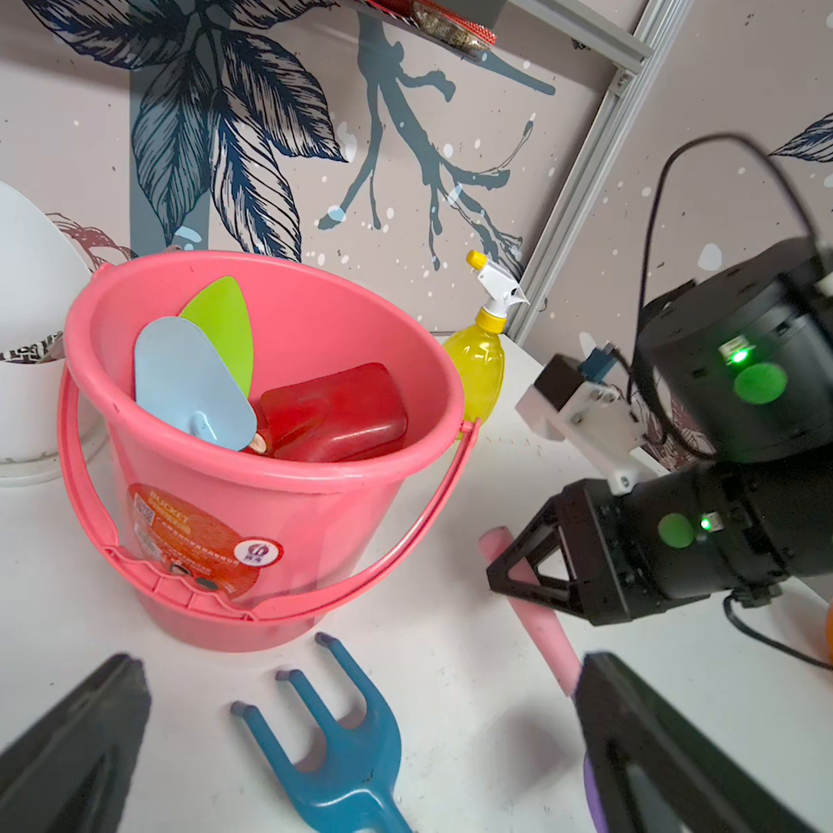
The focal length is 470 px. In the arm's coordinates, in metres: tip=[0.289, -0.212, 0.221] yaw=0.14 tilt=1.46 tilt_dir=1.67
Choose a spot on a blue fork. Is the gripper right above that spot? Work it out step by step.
Blue fork: pixel (342, 800)
Spot straight below the gripper: below the image
Offset right in the image ≈ 0.043 m
Offset up in the image ≈ 0.044 m
Image right, in the arm's axes = (cos(yaw), sin(yaw)) = (cos(0.14), sin(0.14)) = (0.990, 0.140)
Image up, in the arm's axes = (-sin(yaw), cos(yaw)) = (-0.140, 0.990)
Move = offset right · image right + offset up · image up = 0.043 · (0.990, 0.140) + 0.044 · (-0.140, 0.990) = (0.036, 0.050) m
Target = tip + move = (0.289, -0.212) + (0.036, 0.050) = (0.325, -0.162) m
Length of the move = √(0.036² + 0.050²) = 0.062 m
Lined up (within 0.02 m)? 0.062 ≥ 0.02, so no
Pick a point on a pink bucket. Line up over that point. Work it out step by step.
Pink bucket: pixel (241, 553)
Spot straight below the gripper: below the image
Offset right in the image ≈ -0.033 m
Offset up in the image ≈ 0.098 m
Image right, in the arm's axes = (cos(yaw), sin(yaw)) = (cos(0.14), sin(0.14)) = (0.990, 0.140)
Image up, in the arm's axes = (-sin(yaw), cos(yaw)) = (-0.140, 0.990)
Move = offset right · image right + offset up · image up = -0.033 · (0.990, 0.140) + 0.098 · (-0.140, 0.990) = (-0.046, 0.092) m
Target = tip + move = (0.289, -0.212) + (-0.046, 0.092) = (0.243, -0.120) m
Length of the move = √((-0.046)² + 0.092²) = 0.103 m
Lined up already (within 0.02 m)? 0.103 ≥ 0.02, so no
